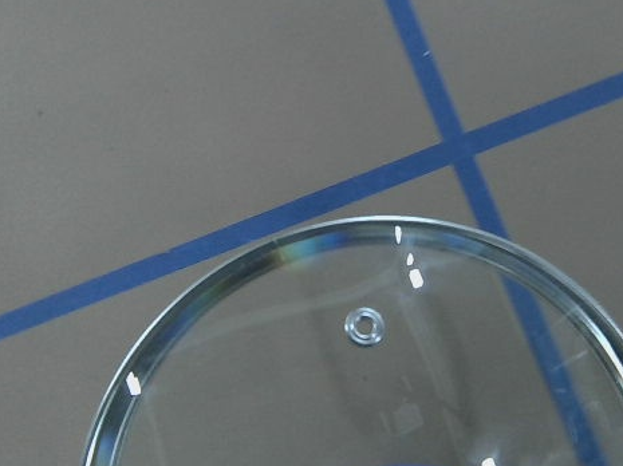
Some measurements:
Q1. Based on this photo, what's the distance between the surface at (492, 131) and the surface at (73, 22)? In centimetres, please. Format: JSON
A1. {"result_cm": 19.1}

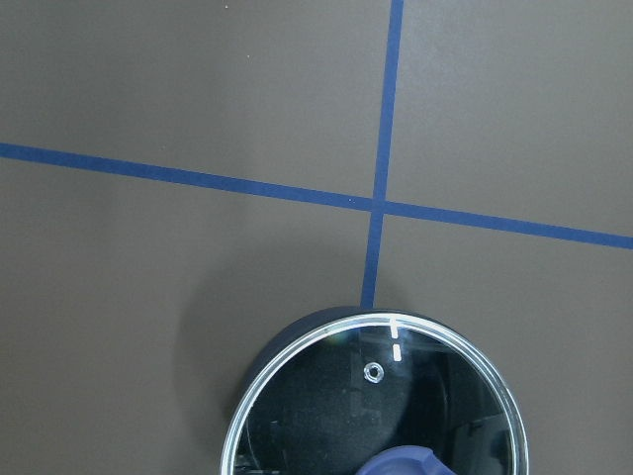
Q2. Based on this photo, what's the distance between the surface at (478, 43) and the surface at (318, 115)? In centimetres, please. Format: JSON
A2. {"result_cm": 14.6}

